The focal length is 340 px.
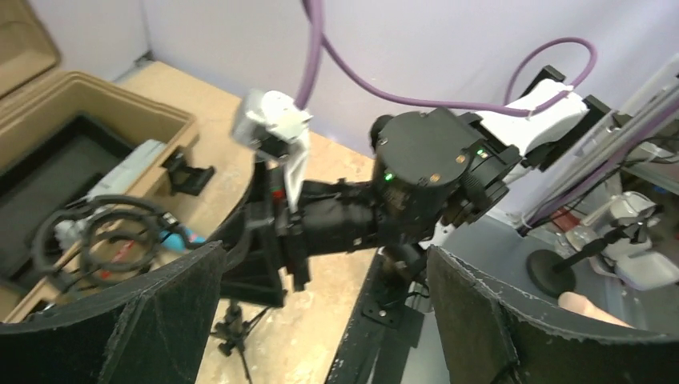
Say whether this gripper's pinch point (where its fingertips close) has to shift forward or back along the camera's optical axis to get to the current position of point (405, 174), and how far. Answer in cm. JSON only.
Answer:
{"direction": "forward", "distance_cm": 5.1}

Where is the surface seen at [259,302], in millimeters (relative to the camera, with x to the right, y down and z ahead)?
(-70, 88, 281)

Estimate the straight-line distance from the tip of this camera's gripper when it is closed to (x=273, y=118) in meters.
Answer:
0.096

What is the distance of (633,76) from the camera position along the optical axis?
576 mm

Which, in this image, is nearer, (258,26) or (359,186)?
(359,186)

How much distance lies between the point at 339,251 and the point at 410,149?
10.7 cm

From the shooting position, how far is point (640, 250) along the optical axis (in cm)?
80.9

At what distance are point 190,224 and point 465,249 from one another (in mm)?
560

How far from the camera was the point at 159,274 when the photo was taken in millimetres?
104

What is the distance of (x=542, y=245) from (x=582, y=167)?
22.1 cm

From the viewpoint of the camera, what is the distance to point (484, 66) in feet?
2.093

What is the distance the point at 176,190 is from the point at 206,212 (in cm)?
13.6

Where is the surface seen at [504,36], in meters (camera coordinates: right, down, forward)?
(0.277, -0.276, 0.594)

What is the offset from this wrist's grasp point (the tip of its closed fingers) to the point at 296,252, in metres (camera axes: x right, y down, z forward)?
(-0.027, 0.018, 0.105)

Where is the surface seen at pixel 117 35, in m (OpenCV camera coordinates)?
(-0.520, -0.364, 0.778)

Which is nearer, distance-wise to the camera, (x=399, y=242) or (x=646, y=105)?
(x=399, y=242)

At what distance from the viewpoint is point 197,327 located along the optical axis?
11.7 centimetres

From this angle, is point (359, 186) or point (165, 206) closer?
point (359, 186)

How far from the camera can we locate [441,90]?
699 millimetres

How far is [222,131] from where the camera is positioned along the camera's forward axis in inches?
31.07

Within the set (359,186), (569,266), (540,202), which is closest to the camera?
(359,186)

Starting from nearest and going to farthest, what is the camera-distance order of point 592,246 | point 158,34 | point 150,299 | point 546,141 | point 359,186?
point 150,299 → point 359,186 → point 546,141 → point 592,246 → point 158,34

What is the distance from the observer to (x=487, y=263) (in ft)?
2.398

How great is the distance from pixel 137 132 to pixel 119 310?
64.5cm

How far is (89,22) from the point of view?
70.2 cm

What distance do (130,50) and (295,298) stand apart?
0.730 metres

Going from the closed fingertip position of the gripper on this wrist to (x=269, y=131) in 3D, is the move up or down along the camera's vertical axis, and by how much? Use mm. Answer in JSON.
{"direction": "up", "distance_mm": 62}
